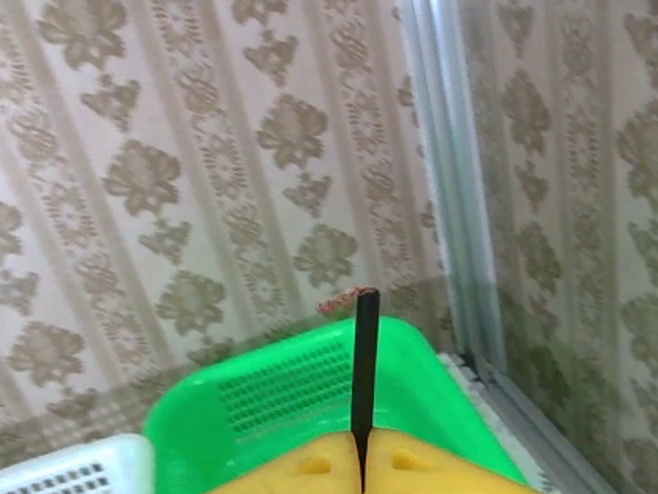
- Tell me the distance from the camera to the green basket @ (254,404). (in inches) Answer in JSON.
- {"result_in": 24.6}
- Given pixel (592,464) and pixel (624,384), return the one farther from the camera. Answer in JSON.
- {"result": "pixel (592,464)"}
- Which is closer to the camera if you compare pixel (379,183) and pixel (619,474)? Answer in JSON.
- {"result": "pixel (619,474)"}
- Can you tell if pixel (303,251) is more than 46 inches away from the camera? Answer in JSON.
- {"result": false}
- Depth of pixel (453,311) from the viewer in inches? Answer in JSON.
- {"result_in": 27.8}
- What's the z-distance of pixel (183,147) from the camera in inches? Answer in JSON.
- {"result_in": 21.8}
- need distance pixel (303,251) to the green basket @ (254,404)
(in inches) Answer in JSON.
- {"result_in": 6.3}
